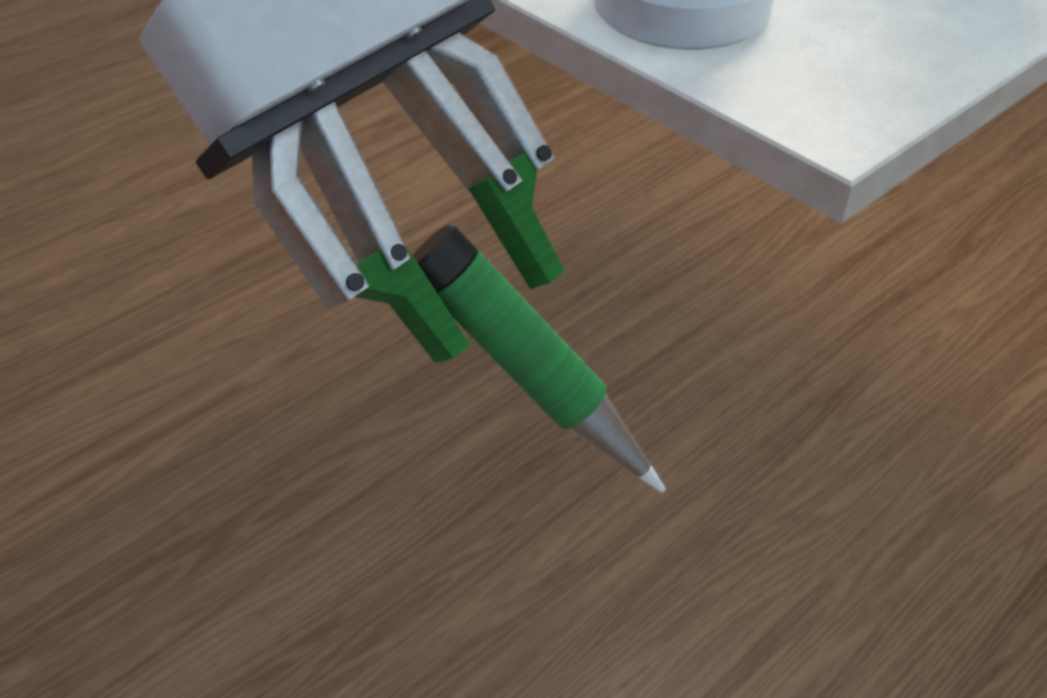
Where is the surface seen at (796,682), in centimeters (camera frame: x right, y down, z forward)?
(31.4, 38.4, 122.5)

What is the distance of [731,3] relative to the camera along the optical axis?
682 millimetres

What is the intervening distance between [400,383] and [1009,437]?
34.18 inches

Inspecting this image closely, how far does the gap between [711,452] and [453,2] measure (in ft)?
4.051

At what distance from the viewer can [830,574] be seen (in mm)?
1328

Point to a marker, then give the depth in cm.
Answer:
(527,347), 29.6 cm

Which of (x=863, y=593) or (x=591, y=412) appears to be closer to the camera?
(x=591, y=412)

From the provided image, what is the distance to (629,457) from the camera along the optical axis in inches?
12.42

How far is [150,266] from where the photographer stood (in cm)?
174.6

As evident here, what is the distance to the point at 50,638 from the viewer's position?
1260 mm

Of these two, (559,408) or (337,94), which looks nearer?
(337,94)

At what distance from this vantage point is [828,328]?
1.648 m

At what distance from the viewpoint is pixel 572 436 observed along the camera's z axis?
148.8 centimetres

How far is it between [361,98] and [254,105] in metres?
1.929

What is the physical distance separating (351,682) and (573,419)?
1.009m

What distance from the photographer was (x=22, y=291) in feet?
5.578

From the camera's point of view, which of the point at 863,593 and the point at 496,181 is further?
the point at 863,593

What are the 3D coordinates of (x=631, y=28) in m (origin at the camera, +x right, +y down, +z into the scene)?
(0.071, -0.213, 0.704)
